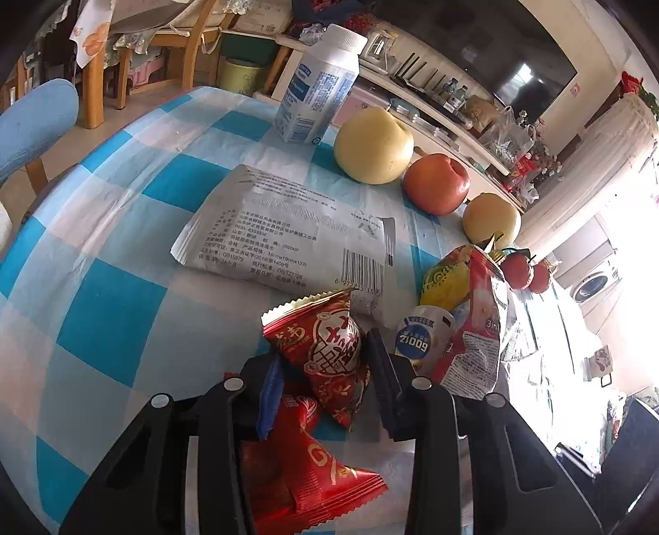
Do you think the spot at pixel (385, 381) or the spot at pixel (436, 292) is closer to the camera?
the spot at pixel (385, 381)
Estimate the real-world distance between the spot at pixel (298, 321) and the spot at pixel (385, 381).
0.043 metres
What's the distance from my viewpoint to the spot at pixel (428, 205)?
0.263 metres
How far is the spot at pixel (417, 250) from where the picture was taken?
0.232 metres
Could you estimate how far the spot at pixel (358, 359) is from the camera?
0.109 metres
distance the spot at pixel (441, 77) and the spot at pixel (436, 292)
1.548 metres
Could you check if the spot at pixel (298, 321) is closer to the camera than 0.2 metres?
yes
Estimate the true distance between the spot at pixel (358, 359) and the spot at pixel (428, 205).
0.215 metres
